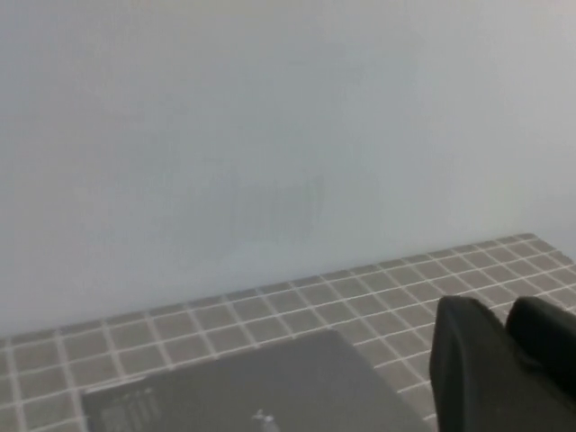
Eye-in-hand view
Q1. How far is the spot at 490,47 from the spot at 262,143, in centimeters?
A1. 32.3 centimeters

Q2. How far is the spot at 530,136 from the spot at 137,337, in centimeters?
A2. 60.6 centimeters

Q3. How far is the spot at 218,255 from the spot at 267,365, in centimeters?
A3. 14.5 centimeters

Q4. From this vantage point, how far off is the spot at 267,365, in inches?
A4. 22.6 inches

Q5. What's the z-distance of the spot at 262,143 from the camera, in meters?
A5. 0.598 meters

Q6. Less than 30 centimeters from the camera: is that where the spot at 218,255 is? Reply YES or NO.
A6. NO

